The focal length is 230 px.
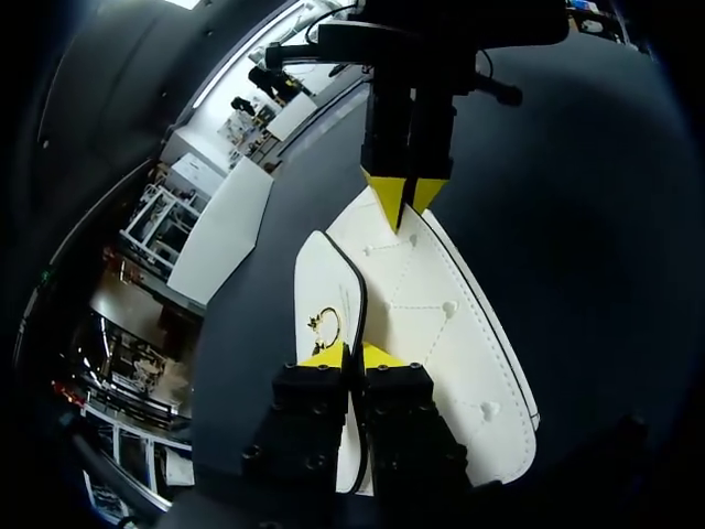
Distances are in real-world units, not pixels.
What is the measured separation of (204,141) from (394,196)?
20.917 ft

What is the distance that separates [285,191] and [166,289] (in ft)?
10.508

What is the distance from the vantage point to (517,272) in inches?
5.06

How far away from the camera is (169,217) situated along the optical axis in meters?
3.308

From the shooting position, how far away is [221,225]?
45.3 cm

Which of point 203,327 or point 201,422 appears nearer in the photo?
point 201,422

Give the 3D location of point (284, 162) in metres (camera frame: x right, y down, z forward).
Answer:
(-0.262, -0.392, 0.824)

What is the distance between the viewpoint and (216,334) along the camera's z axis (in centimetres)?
43.9

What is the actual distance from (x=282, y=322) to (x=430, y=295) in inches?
8.59

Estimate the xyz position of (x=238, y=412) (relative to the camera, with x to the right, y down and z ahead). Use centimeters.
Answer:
(-16.0, 21.1, 25.1)

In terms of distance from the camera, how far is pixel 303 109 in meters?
1.221

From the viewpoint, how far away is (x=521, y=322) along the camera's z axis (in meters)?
0.112

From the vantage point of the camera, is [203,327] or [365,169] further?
[203,327]

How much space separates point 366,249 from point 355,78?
139.9cm

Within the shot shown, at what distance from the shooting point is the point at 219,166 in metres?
4.526

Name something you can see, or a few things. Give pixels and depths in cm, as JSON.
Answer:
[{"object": "bag", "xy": [441, 320], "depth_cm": 10.7}]

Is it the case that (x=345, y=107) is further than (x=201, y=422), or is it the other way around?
(x=345, y=107)

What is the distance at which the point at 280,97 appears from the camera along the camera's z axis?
3.504 metres
